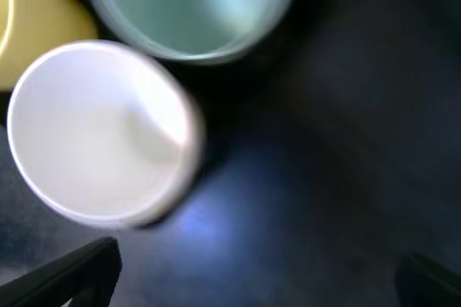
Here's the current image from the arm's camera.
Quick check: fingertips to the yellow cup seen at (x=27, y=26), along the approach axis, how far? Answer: Approx. 6 centimeters.
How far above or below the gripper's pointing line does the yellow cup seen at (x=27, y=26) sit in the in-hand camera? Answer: 7 centimeters up.
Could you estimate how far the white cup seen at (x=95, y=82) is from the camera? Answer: Around 11 centimeters.
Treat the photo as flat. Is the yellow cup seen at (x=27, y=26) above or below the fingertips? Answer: The yellow cup seen at (x=27, y=26) appears above the fingertips in the photo.
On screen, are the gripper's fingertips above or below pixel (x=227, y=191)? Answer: The gripper's fingertips appear below pixel (x=227, y=191) in the photo.
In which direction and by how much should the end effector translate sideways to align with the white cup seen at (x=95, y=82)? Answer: Estimate: 7 centimeters left.
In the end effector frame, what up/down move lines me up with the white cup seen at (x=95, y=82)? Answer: Estimate: 5 centimeters up.
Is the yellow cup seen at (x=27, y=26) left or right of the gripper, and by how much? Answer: 10 centimeters left to line up with the yellow cup seen at (x=27, y=26).
